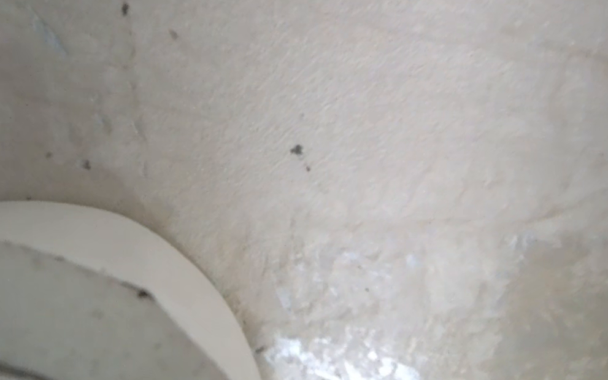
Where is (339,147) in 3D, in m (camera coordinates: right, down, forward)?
(0.007, -0.009, 0.100)

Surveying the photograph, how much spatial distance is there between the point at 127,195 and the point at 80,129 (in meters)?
0.017

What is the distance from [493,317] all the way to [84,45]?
117 millimetres

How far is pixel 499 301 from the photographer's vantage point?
11.5 cm

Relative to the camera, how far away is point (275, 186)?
0.097 metres

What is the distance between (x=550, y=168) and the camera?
4.53 inches

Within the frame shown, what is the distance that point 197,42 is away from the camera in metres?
0.089

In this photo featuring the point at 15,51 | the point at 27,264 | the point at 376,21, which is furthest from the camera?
the point at 376,21

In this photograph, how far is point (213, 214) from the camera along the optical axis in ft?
0.306

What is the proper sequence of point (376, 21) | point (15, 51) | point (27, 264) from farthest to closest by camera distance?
1. point (376, 21)
2. point (15, 51)
3. point (27, 264)

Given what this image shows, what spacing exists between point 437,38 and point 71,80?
8.3cm

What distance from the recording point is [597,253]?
0.121 m

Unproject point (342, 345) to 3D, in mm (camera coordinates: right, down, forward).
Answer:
(8, 36, 105)

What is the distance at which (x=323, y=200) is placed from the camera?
0.100m

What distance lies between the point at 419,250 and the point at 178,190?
0.199ft

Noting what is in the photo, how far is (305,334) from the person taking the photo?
0.102 metres

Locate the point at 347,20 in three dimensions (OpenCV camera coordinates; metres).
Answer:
(0.009, -0.036, 0.098)

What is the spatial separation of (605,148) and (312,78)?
7.7cm

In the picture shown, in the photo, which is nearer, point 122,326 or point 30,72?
point 122,326

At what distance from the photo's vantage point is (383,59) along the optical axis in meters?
0.101

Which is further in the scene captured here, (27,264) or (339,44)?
(339,44)

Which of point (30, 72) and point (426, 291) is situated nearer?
point (30, 72)

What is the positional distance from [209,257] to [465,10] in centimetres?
8.0
